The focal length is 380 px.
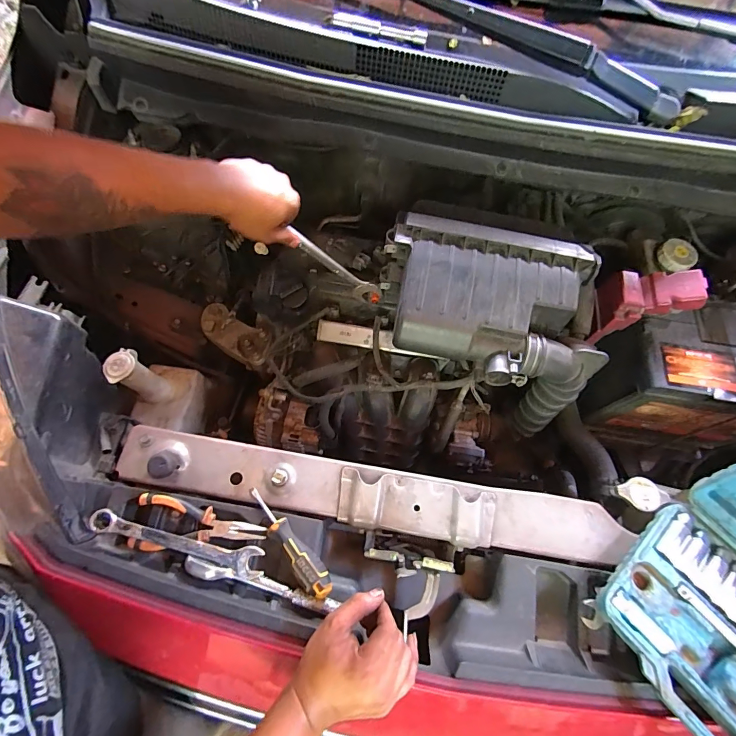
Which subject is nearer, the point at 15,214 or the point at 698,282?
the point at 15,214

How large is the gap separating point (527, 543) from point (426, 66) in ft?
2.027

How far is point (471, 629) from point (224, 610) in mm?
281

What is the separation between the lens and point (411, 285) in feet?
1.644

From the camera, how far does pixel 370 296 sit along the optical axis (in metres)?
0.611

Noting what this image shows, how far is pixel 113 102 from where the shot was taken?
621 millimetres

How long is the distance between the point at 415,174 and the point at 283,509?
26.61 inches

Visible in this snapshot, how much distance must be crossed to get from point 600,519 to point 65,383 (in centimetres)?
73.0

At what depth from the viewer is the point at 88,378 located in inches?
22.53

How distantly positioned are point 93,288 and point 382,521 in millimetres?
624

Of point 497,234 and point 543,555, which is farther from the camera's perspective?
point 497,234

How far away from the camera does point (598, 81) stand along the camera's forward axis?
0.491m

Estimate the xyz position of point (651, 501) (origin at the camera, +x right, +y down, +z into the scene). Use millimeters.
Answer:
(359, 170, 488)

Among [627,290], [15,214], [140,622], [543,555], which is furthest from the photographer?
[627,290]

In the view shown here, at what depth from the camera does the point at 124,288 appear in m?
0.706

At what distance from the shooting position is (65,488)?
0.467 meters

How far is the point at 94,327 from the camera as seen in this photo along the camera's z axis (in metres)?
0.691

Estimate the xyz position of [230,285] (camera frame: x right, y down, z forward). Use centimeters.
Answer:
(-28.8, -17.4, 80.6)

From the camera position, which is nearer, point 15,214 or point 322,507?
point 15,214

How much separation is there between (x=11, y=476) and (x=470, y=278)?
62.6 centimetres

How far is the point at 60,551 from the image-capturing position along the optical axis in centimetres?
43.6

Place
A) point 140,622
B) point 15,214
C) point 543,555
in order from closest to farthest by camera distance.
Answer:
point 15,214, point 140,622, point 543,555

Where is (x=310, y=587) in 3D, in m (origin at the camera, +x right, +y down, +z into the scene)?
(-0.064, 0.243, 0.426)
